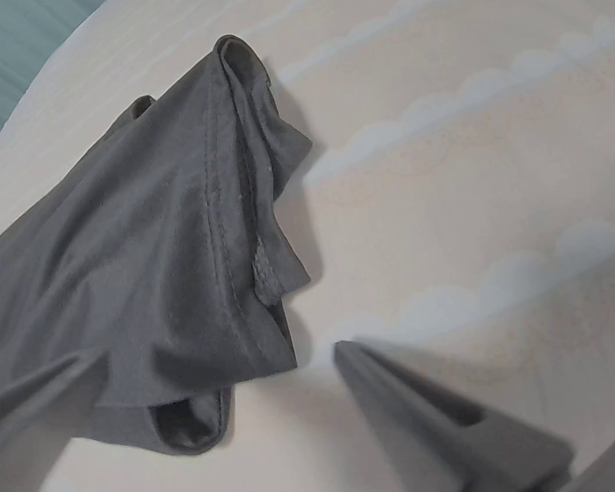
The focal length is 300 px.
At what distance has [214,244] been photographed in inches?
4.84

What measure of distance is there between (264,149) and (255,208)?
2.9 cm

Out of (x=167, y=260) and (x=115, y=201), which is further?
(x=115, y=201)

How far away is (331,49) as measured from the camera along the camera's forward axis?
16.2 centimetres

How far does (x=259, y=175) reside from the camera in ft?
0.422

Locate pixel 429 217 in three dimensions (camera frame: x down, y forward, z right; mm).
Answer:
(-10, 115, 46)

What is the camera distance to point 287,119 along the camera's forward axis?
0.517 feet

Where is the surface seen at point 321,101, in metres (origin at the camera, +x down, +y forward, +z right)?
(-0.075, 0.152, 0.010)

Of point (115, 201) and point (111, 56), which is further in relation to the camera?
point (111, 56)

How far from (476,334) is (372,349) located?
34mm

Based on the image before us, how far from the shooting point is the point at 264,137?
0.455 feet

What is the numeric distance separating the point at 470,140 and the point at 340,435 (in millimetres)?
118

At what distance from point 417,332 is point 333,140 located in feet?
0.295

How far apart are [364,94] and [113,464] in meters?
0.225

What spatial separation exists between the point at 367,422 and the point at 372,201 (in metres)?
0.080

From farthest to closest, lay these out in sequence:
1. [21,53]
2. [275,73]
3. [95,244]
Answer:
1. [21,53]
2. [275,73]
3. [95,244]

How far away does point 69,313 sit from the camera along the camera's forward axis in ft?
0.472

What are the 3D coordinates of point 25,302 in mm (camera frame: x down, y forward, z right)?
(50, 155, -194)

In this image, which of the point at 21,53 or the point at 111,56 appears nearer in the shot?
the point at 111,56

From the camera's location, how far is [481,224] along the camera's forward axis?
107mm

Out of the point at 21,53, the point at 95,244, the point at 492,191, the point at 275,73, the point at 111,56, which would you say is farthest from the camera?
the point at 21,53

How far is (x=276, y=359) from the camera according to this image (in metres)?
0.111

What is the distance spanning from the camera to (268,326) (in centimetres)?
11.6
